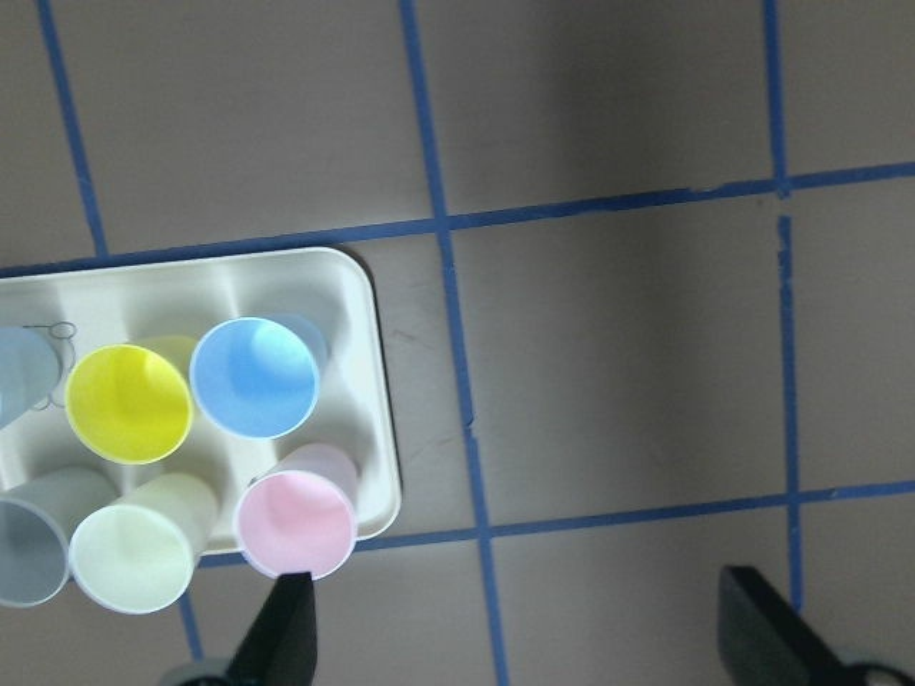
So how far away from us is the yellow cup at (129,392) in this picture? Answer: roughly 438 millimeters
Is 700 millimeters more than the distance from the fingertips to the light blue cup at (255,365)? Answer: yes
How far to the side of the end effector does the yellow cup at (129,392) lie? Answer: 234 millimeters to the left
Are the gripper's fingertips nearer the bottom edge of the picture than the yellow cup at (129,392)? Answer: yes
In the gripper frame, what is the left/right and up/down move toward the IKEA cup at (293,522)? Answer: 124 millimeters to the left / 89 millimeters down
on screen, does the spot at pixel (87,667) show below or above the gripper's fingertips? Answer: below
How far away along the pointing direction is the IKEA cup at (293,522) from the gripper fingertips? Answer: roughly 265 millimeters
